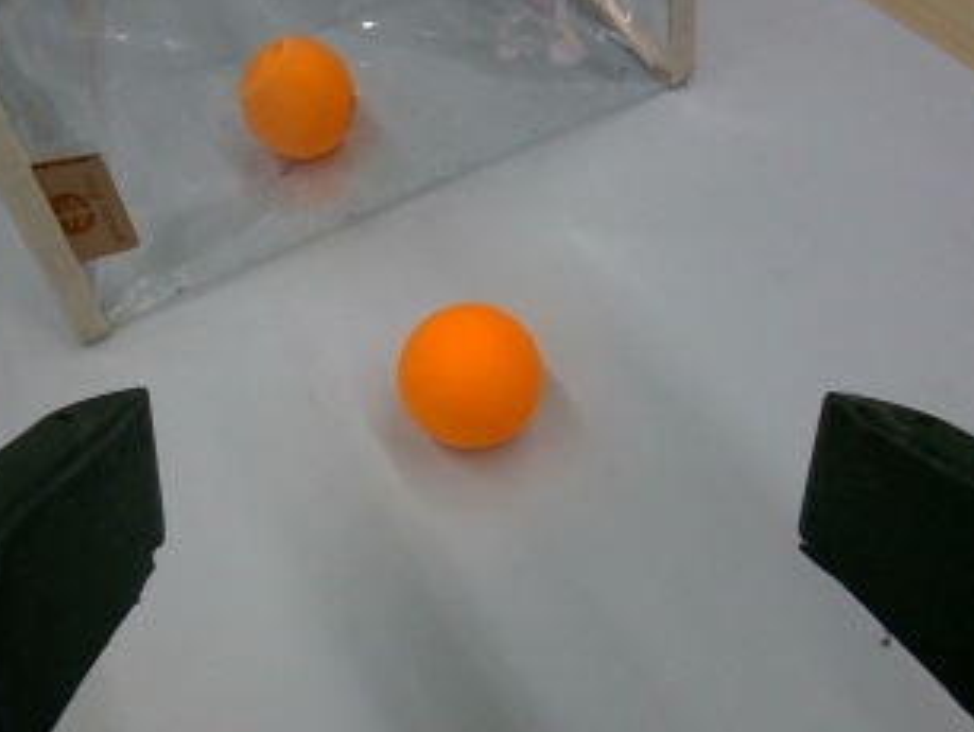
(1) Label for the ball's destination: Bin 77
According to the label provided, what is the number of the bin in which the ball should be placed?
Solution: The ball should be placed in bin 77.
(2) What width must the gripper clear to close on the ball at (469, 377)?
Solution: 3.8 centimeters.
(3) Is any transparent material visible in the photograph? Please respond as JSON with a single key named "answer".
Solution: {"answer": "yes"}
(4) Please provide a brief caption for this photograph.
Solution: Two orange balls on a white surface
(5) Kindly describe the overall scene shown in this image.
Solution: An orange ball rests on a white surface between two dark gripper fingers. Behind it, a second orange ball is seen through clear plastic with pale strips along its sides. A small brown tag is visible near the left strip.
